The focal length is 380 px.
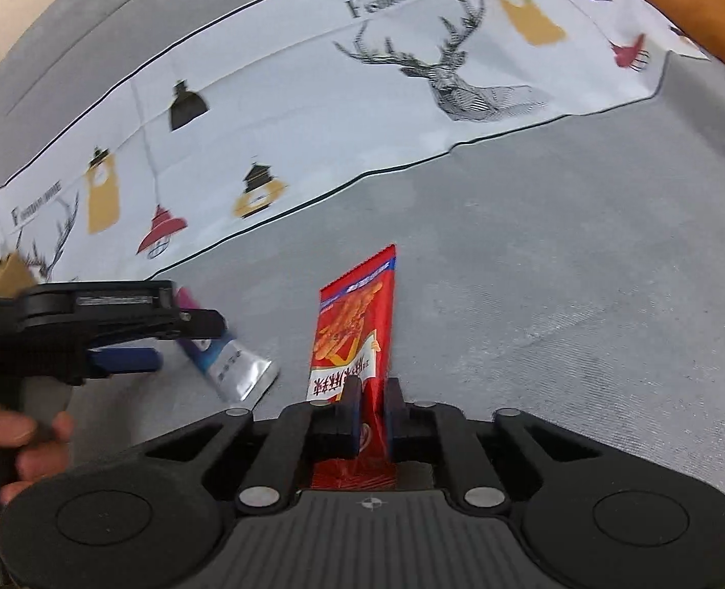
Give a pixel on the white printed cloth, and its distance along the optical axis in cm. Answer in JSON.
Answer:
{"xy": [325, 81], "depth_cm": 38.3}

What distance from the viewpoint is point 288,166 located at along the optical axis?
373mm

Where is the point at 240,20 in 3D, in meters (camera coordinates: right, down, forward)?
(-0.157, -0.345, 0.372)

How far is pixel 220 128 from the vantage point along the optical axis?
0.399 meters

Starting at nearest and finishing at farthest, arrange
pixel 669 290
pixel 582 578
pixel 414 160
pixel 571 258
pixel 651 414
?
pixel 582 578 < pixel 651 414 < pixel 669 290 < pixel 571 258 < pixel 414 160

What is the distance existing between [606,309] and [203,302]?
28.6 cm

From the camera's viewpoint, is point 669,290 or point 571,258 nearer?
point 669,290

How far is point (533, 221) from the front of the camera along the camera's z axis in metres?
0.227

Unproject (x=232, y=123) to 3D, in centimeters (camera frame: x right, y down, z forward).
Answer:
(-15.2, -19.9, 39.7)

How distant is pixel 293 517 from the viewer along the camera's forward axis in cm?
5.2

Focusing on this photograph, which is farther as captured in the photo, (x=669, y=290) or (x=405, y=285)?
(x=405, y=285)

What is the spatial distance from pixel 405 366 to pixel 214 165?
336mm

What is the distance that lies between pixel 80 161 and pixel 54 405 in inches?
17.01

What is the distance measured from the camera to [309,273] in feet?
0.887

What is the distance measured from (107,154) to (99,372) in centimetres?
37.0

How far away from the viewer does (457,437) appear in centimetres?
7.9

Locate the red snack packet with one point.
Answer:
(359,321)

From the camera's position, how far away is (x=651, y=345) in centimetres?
14.5

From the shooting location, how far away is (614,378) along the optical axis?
0.145 metres
